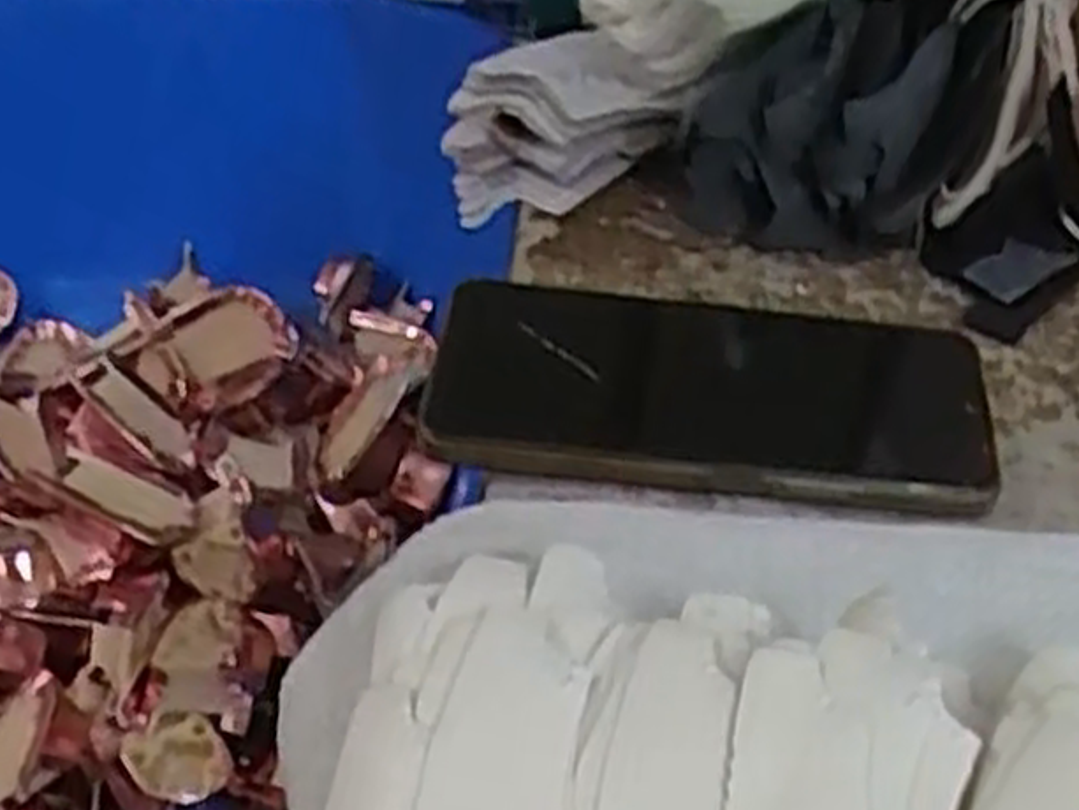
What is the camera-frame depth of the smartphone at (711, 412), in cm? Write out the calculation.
Edges: (432, 370), (993, 430)
Real size across the line of sight ≈ 16.6 cm
Size in the image = √((993 - 432)² + (430 - 370)²) = 564 px
Focal length ≈ 1370 px
Distance from the camera = focal length × real size / size in the image = 1370 × 16.6 / 564 = 40.3 cm
